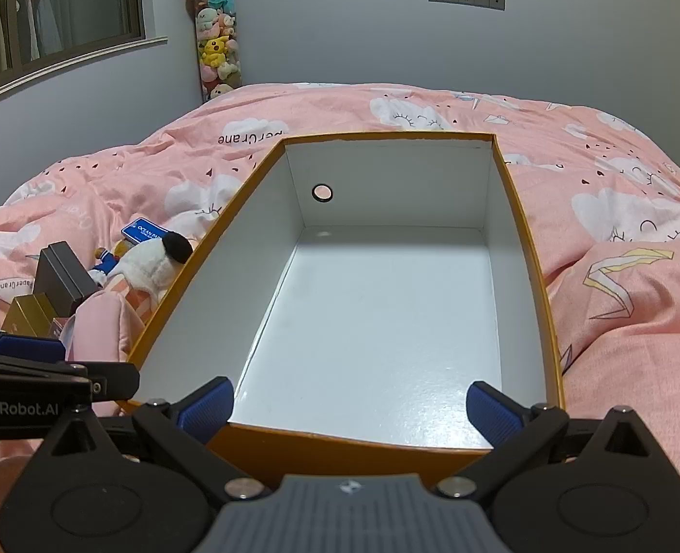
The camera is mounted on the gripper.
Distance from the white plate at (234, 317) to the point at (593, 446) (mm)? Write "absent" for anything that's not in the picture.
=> absent
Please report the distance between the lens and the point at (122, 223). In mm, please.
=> 415 mm
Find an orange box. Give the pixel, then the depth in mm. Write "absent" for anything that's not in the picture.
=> (343, 448), 129 mm
